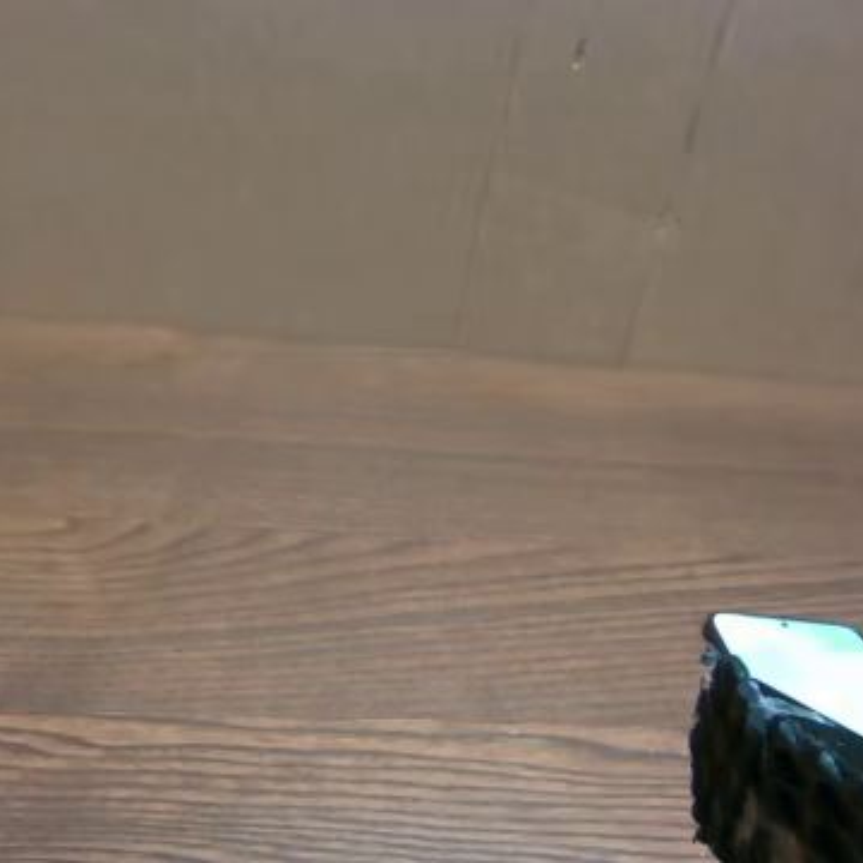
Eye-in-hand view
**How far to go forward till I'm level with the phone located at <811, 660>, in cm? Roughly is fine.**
20 centimetres

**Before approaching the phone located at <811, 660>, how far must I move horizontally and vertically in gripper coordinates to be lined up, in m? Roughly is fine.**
0.22 metres right / 0.18 metres down

